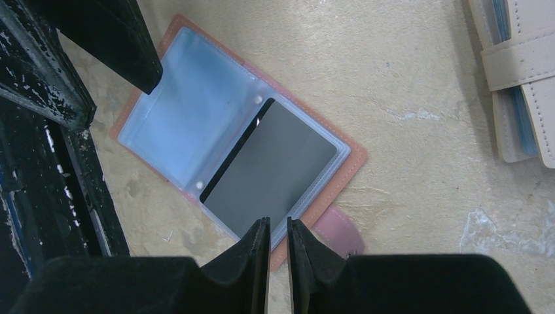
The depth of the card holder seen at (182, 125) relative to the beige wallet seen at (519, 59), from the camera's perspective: farther.
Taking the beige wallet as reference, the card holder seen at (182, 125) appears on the left side in the photo.
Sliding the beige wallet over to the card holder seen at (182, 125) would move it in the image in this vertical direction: down.
